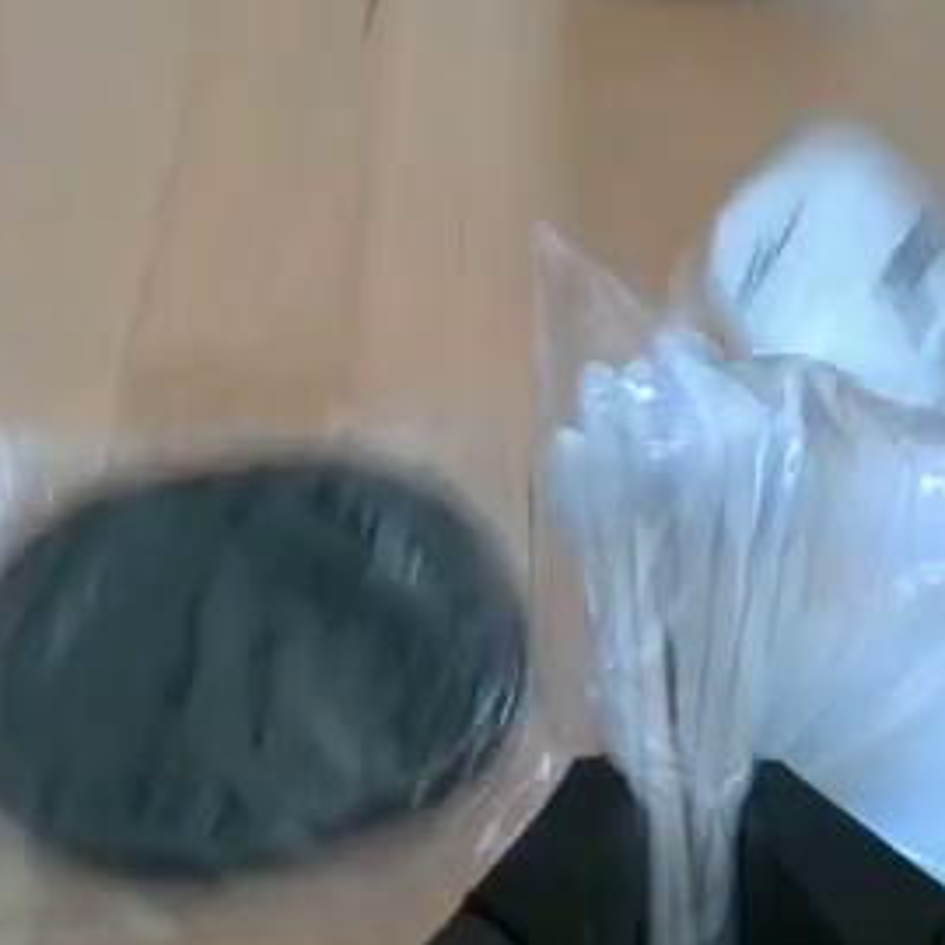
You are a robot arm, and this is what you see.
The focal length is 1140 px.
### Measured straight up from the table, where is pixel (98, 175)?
0.0 centimetres.

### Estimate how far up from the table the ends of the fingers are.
9.9 centimetres.

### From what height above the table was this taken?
20.0 centimetres.

